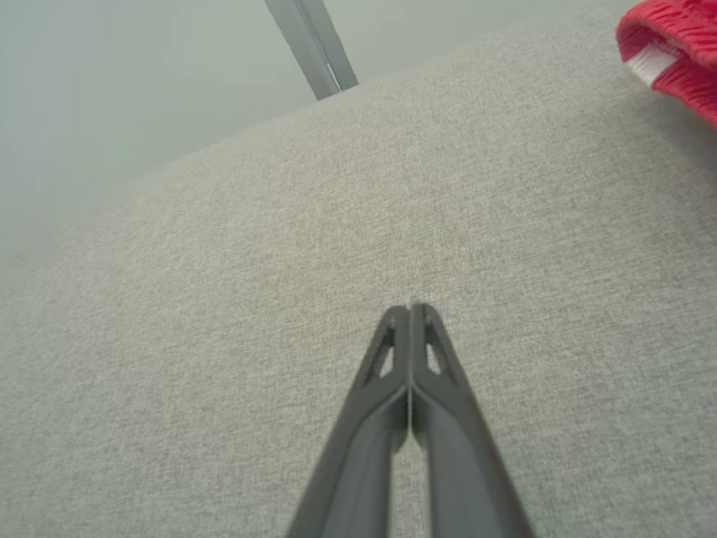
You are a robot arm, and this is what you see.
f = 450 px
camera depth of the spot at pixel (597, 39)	0.275 meters
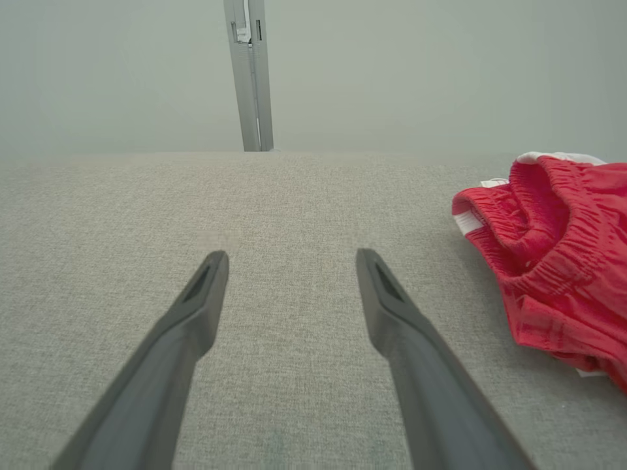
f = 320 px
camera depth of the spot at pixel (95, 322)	0.197 meters
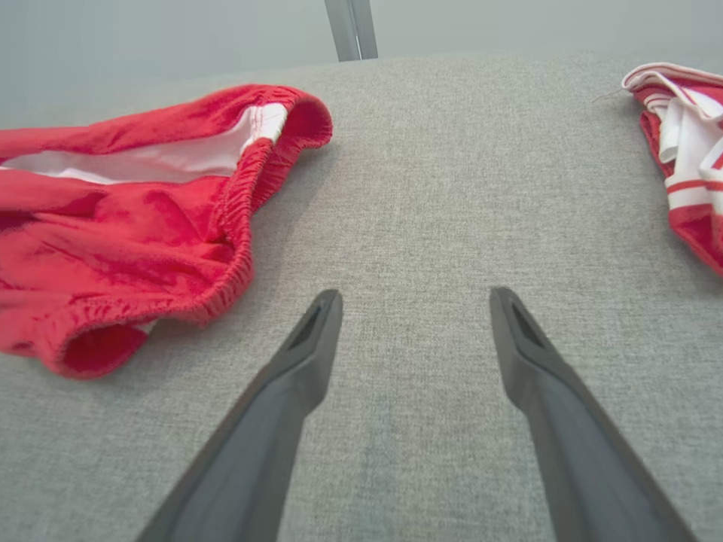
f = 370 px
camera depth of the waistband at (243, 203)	0.164 meters
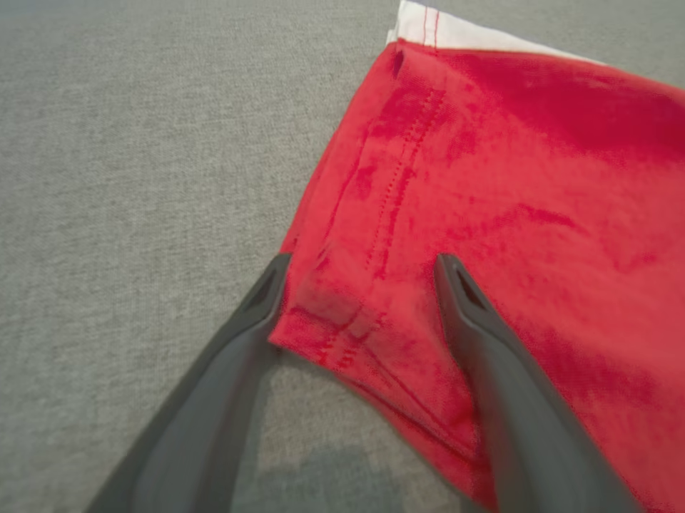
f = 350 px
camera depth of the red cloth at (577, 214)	0.111 meters
